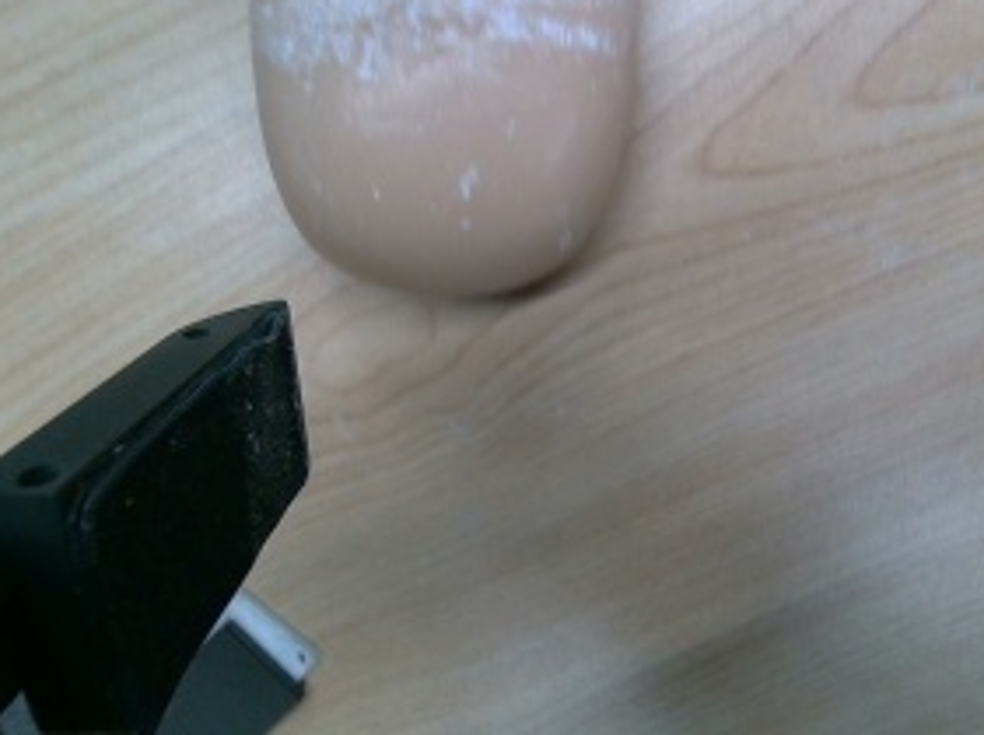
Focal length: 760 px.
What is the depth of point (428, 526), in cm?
13.9
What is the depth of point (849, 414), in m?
0.133
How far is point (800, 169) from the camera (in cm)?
12.9
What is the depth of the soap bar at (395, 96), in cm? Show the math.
Physical size ≈ 5.5 cm
Endpoints: (257, 96), (635, 96)
Size in the image = 635 - 257 = 378 px
Depth = focal length · physical size / size in the image = 760 · 5.5 / 378 = 11.1 cm
